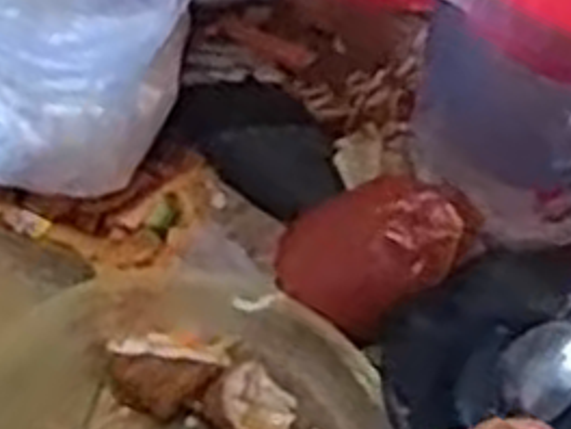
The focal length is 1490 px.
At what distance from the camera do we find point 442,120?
0.730m

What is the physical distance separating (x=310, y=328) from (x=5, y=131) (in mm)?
181

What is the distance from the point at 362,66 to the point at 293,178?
0.095 metres

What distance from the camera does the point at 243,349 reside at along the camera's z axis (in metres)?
0.732

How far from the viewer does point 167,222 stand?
0.766 m

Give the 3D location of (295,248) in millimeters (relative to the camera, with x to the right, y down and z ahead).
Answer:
(5, 17, 753)

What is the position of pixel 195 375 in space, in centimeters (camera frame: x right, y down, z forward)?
(-4.3, 7.8, 71.9)

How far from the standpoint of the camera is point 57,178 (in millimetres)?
747

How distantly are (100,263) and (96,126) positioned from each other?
0.258ft

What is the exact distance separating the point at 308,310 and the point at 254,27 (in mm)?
180

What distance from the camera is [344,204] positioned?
757 mm

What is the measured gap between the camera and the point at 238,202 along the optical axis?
2.638 ft

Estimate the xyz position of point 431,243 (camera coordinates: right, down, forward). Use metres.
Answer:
(0.070, 0.014, 0.724)

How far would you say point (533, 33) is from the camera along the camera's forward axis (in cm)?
60.9

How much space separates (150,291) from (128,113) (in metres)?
0.091

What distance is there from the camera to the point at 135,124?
0.724m

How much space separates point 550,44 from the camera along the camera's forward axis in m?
0.616

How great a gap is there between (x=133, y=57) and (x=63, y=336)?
14.9cm
